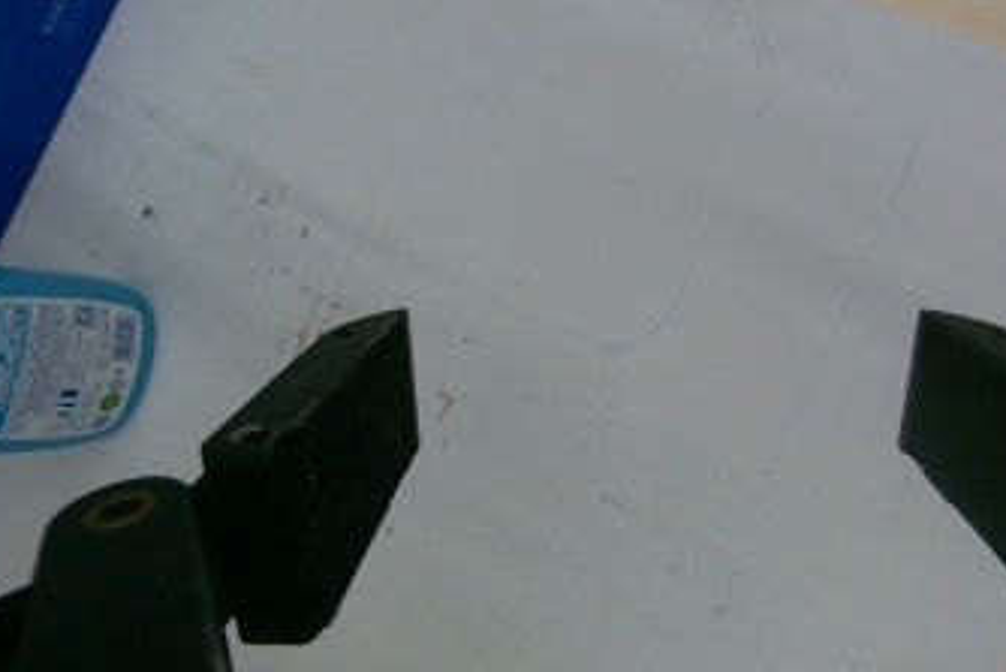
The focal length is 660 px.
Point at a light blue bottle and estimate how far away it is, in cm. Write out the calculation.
Position in the image: (55, 329)
Edge pixels: (57, 275), (57, 444)
Size in pixels = 444 − 275 = 169 px
Real size ≈ 8.4 cm
Depth = focal length × real size ÷ size in pixels = 660 × 8.4 ÷ 169 = 32.8 cm
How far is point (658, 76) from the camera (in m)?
0.327
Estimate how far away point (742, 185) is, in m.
0.315
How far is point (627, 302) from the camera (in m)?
0.319
